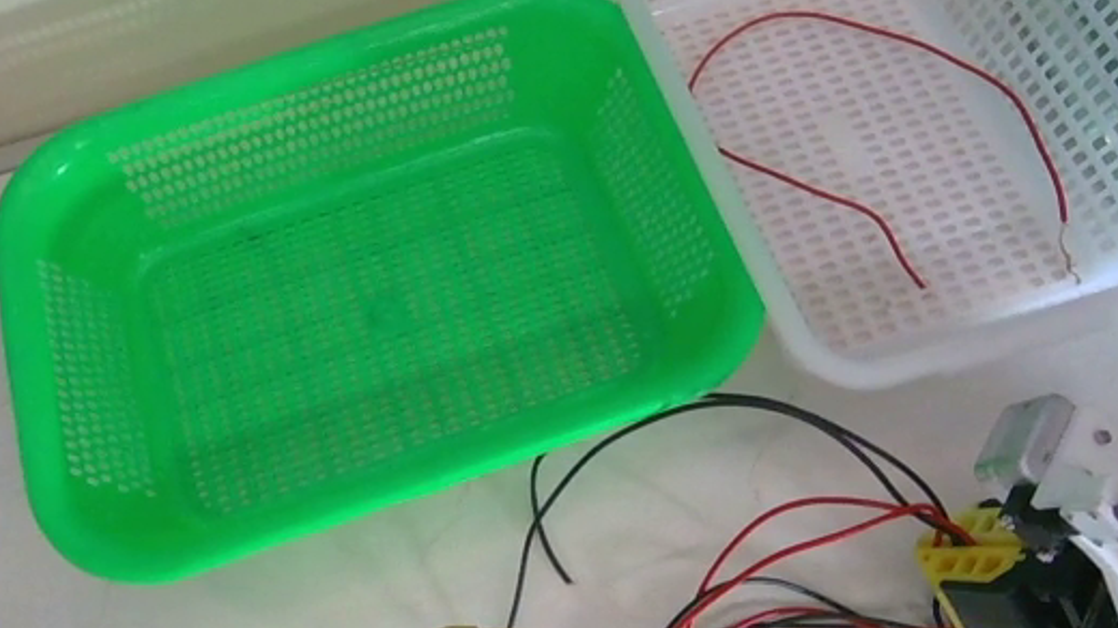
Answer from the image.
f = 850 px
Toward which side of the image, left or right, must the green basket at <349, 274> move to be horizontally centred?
right

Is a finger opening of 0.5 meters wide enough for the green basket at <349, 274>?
Yes

